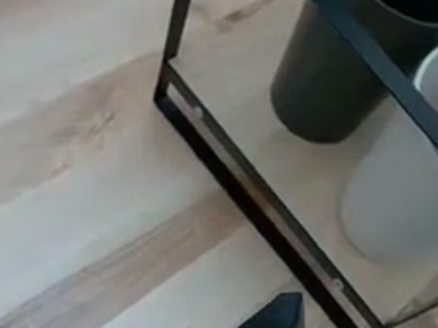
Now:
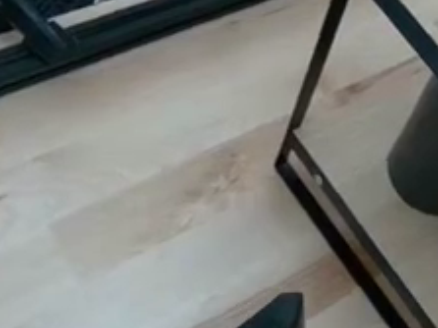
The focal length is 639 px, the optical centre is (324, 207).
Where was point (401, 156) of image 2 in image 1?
[283, 84]
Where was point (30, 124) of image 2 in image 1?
out of view
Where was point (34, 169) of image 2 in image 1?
out of view
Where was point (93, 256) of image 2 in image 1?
out of view
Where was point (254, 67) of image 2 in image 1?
out of view
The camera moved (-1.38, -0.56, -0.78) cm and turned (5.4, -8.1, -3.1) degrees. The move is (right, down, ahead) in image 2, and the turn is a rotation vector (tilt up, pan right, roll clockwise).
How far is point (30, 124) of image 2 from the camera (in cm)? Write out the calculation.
In image 1: out of view, so can't triangulate
Depth by eye: about 40.0 cm
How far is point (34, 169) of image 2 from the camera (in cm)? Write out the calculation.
In image 1: out of view, so can't triangulate
Depth by eye: about 38.8 cm
